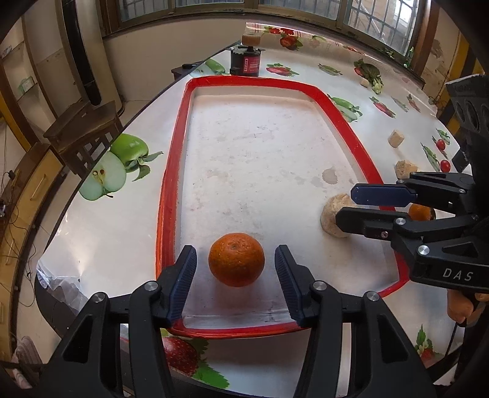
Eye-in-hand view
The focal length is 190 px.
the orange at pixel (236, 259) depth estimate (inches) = 4.2
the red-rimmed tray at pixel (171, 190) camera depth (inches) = 5.7
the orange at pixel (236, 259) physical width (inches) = 1.4
